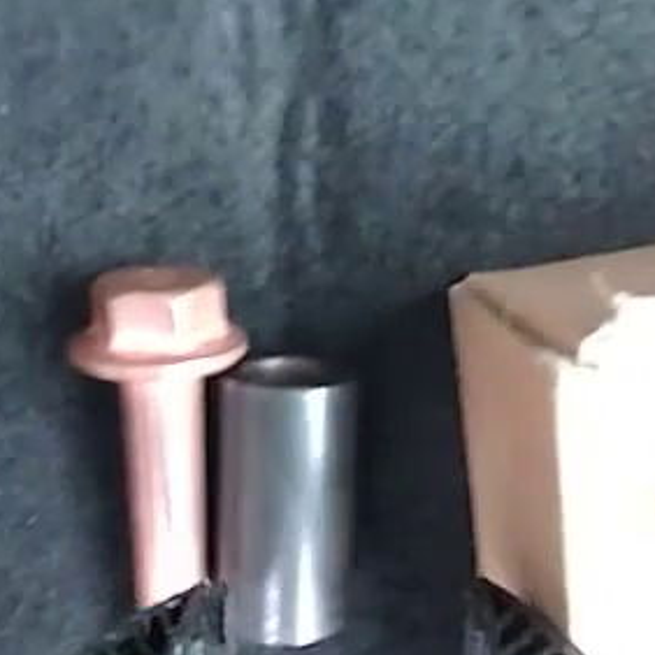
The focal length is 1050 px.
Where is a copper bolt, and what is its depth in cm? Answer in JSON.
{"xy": [161, 335], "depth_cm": 14.0}
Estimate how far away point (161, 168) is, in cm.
13.9
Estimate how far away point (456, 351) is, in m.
0.159
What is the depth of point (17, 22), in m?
0.130
